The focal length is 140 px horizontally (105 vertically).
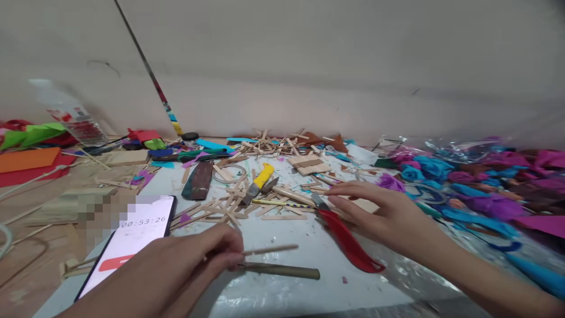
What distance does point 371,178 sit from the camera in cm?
45.6

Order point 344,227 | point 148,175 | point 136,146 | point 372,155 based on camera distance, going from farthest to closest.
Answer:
point 372,155
point 136,146
point 148,175
point 344,227

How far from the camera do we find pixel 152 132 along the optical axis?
382mm

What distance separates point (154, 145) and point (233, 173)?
0.269 metres

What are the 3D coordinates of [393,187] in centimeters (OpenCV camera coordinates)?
(24.7, 8.5, 37.1)

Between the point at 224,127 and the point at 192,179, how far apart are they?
0.363 m

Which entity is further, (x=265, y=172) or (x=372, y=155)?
(x=372, y=155)

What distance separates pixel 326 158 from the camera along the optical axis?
51.1 cm

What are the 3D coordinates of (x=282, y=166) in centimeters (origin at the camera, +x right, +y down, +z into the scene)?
(-0.4, 2.9, 43.1)

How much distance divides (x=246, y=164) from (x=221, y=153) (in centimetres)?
9.4

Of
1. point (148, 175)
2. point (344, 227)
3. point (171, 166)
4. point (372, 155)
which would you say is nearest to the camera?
point (344, 227)

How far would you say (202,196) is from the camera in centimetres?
27.2

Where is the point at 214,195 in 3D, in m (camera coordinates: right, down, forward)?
(-0.150, 0.107, 0.292)

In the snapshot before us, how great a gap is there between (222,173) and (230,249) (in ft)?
0.798

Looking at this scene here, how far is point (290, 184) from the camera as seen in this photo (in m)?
0.375

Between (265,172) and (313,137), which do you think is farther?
(313,137)

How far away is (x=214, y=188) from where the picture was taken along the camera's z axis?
30.7 cm

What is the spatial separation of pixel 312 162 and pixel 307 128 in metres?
0.291

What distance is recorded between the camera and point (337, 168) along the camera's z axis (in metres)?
0.471

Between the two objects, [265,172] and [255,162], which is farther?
[255,162]

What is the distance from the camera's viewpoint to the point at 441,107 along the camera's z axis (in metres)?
0.892

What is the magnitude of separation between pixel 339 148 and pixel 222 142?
0.439 m

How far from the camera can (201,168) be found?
343 millimetres
